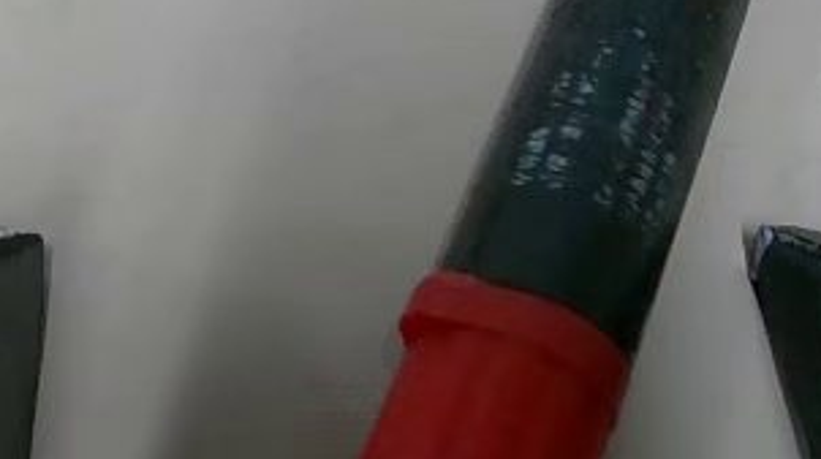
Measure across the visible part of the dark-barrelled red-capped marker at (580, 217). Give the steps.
Physical size ≈ 1.7 cm
Edges: (477, 181), (666, 248)
Apparent size = √((666 − 477)² + (248 − 181)²) = 201 px
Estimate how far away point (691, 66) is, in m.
0.096
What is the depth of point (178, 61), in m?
0.111
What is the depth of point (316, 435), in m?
0.094
